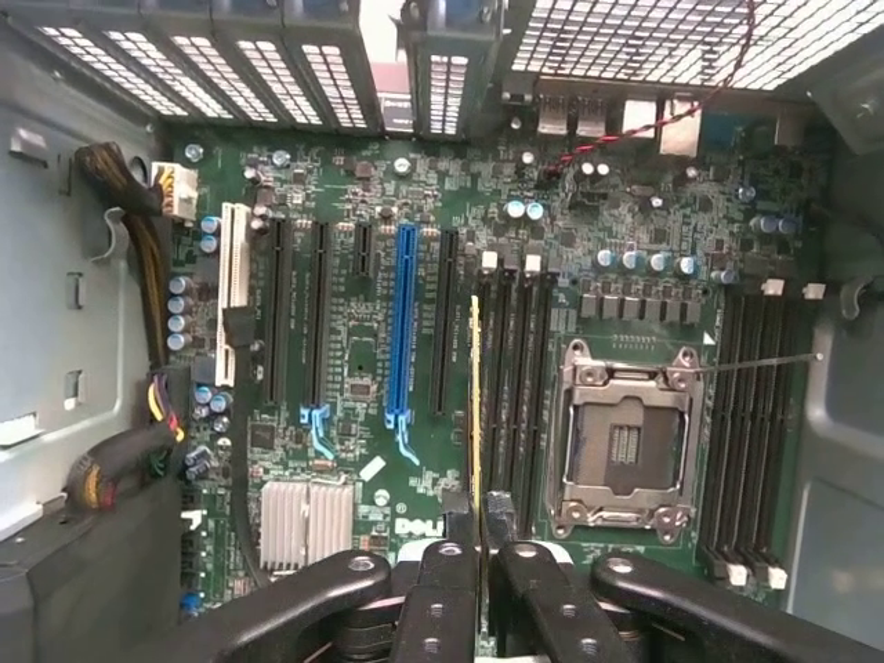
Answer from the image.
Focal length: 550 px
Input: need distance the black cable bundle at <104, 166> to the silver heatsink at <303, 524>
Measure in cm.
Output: 17.8
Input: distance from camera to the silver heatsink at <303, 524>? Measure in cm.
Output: 26.7
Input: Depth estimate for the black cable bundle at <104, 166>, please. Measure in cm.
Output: 19.2
